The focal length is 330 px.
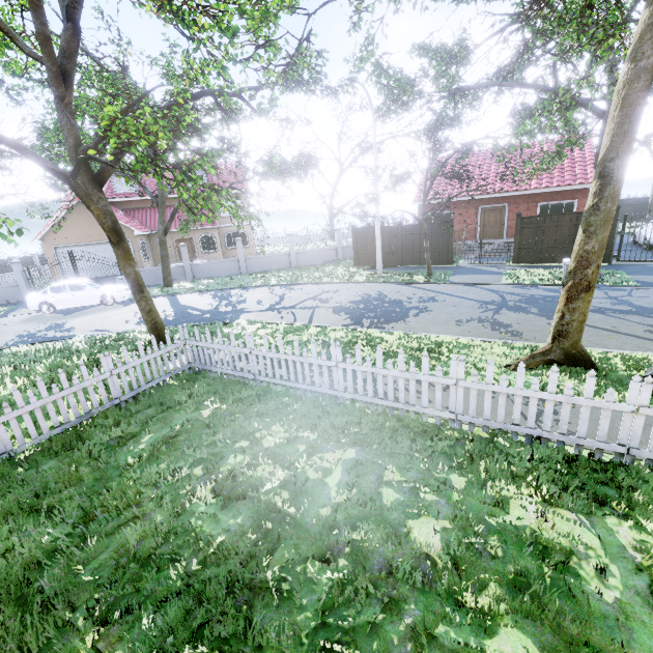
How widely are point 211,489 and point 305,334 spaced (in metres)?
6.37

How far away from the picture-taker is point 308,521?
3.65 metres

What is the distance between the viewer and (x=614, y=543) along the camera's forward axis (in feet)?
10.4

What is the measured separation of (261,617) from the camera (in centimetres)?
261

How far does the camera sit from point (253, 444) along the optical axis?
5045mm

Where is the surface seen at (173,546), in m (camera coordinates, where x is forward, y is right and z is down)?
(3.46, -1.60, 2.30)

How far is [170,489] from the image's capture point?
427 centimetres

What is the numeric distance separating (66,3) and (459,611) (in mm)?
12606

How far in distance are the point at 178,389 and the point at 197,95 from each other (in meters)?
8.57

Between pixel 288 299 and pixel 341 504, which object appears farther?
pixel 288 299

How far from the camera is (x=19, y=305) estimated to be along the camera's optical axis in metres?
19.5

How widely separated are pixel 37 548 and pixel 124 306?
15.9 m

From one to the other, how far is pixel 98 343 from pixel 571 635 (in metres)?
12.2

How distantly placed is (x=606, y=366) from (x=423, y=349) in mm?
3501

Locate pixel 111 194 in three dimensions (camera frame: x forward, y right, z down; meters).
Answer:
(29.00, -18.80, -11.54)

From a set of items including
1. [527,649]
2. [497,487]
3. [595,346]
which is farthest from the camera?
[595,346]

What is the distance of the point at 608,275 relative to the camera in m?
13.7

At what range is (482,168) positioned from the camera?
23.5m

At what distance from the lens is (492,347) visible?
8.17 metres

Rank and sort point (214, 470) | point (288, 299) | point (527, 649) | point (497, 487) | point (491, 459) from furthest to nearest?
1. point (288, 299)
2. point (214, 470)
3. point (491, 459)
4. point (497, 487)
5. point (527, 649)

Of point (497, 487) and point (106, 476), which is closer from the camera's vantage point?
point (497, 487)

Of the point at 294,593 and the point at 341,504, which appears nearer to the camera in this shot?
the point at 294,593

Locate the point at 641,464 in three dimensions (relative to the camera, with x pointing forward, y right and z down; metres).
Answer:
(4.14, 3.93, 1.73)
